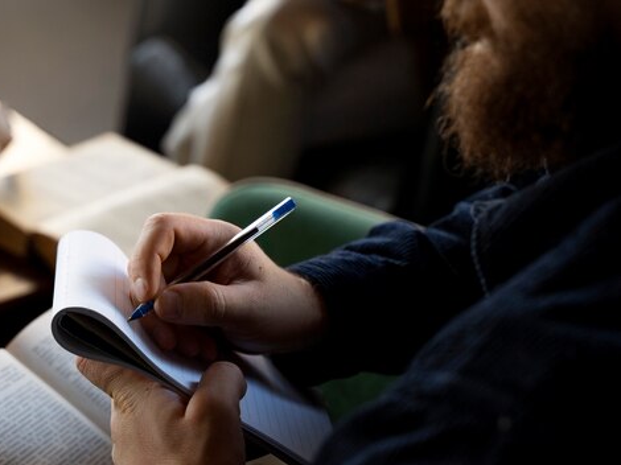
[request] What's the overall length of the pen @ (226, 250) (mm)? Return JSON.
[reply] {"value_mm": 130}
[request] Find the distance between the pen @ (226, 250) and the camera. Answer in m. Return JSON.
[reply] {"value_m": 0.897}
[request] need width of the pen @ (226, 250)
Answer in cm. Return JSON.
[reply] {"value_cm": 0.7}
